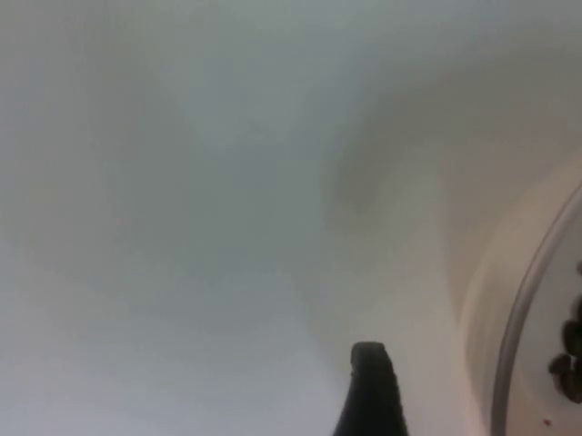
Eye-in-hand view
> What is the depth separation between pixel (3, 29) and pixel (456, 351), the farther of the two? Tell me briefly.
Roughly 25 mm farther from the camera.
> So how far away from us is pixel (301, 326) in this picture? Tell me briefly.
178 mm from the camera.
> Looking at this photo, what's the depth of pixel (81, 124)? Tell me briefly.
Around 165 mm.
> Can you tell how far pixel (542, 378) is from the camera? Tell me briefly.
The camera is 184 mm from pixel (542, 378).
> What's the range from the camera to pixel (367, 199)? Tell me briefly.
Estimated at 176 mm.
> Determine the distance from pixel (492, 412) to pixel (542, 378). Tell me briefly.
That's roughly 20 mm.
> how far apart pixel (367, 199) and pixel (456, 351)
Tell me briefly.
Estimated: 59 mm.
